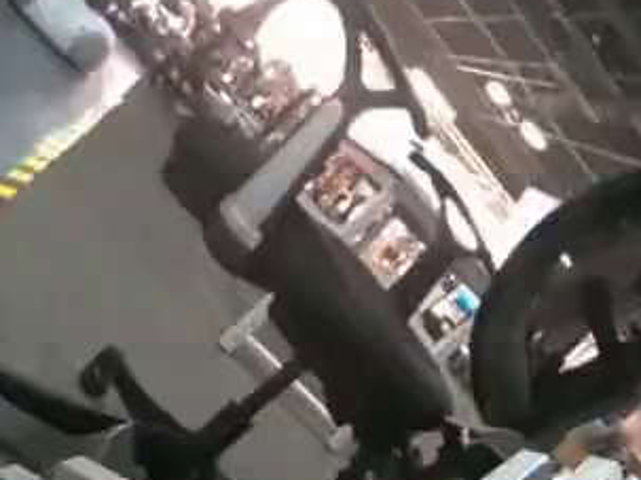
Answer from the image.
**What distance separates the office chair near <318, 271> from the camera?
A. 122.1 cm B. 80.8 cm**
B

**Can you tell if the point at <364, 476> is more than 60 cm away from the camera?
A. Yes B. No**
A

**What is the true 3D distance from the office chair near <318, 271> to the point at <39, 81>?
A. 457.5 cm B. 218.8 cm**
B

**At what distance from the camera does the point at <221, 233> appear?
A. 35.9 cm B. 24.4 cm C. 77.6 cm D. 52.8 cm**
C

